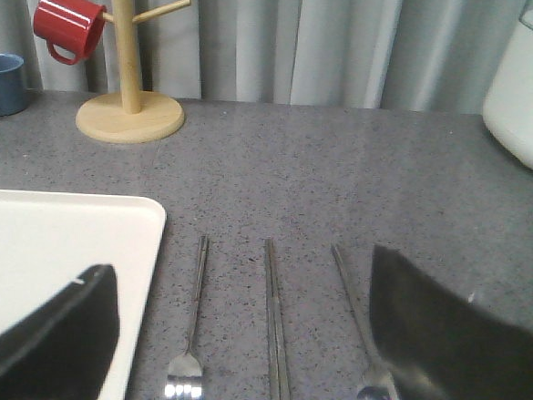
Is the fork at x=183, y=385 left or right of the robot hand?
left
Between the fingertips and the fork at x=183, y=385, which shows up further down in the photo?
the fork at x=183, y=385
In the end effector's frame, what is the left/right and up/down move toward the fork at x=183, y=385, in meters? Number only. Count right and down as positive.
(-0.043, 0.181)
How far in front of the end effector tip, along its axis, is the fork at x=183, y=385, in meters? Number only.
0.145
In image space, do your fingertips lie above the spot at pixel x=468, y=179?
no
